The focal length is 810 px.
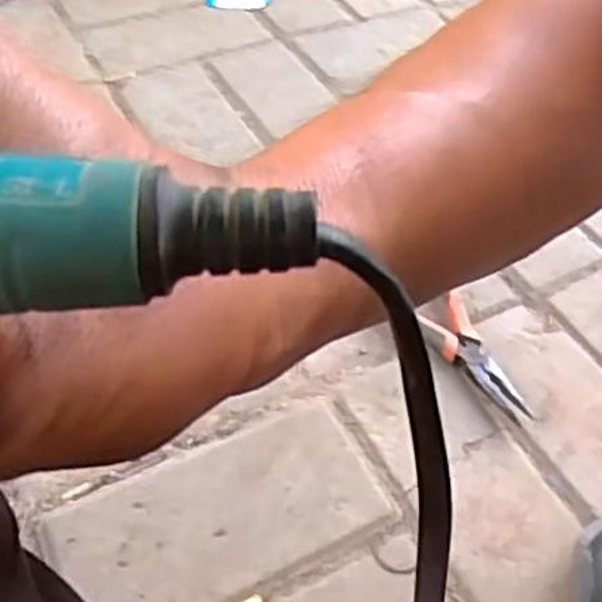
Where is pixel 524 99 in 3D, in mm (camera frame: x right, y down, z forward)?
(65, -59, 228)

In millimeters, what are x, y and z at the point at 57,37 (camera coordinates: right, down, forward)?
(-256, -278, 817)

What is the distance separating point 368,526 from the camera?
0.511 meters

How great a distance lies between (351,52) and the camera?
0.840 metres

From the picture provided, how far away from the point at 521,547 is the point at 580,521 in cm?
4.4

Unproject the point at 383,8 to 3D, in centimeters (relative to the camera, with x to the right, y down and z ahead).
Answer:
(9.6, -34.2, 90.3)

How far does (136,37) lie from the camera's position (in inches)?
32.56

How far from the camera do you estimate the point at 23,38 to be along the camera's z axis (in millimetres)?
798

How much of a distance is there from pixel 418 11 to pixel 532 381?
512mm

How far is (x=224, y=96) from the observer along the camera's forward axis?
2.543 feet

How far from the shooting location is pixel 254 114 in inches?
30.30

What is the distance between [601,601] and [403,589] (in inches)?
4.21

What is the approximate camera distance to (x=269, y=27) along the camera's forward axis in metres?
0.860

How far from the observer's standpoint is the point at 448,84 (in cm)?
21.9

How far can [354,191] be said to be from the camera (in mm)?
171
